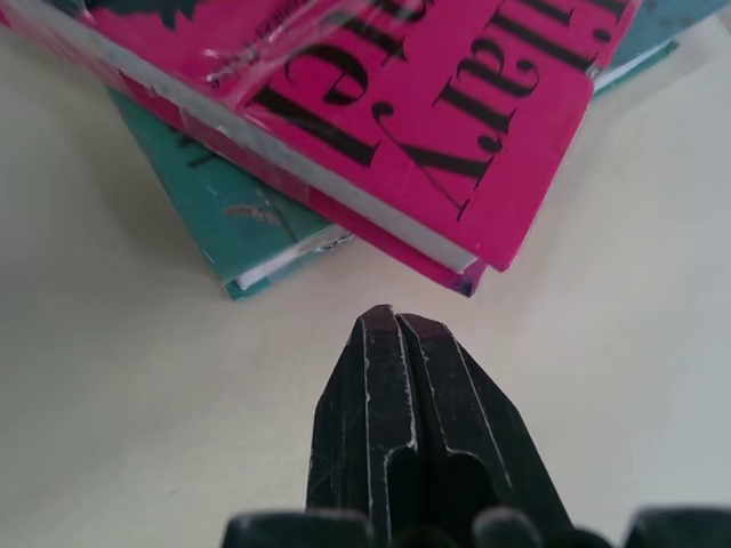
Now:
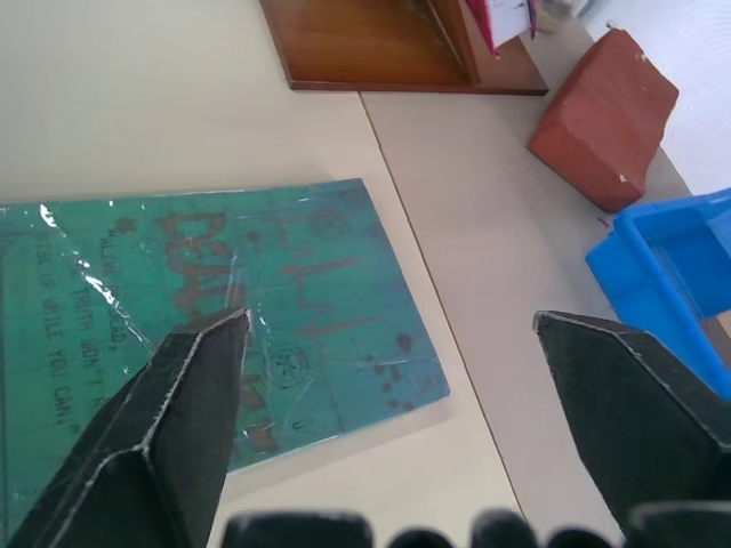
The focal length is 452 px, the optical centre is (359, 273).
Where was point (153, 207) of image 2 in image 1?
out of view
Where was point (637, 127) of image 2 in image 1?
out of view
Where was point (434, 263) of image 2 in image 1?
out of view
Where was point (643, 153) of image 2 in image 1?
out of view
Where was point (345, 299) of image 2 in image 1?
out of view
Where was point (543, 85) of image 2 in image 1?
out of view
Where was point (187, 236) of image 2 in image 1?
out of view
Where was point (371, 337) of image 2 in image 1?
out of view
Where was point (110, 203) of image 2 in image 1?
out of view
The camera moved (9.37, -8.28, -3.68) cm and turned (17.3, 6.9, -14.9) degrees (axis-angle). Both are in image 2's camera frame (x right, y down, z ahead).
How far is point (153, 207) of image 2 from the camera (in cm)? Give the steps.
Same point in image 1: out of view, so can't triangulate
Depth ≈ 27.1 cm
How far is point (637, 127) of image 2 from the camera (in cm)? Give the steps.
Same point in image 1: out of view, so can't triangulate
Depth ≈ 49.4 cm
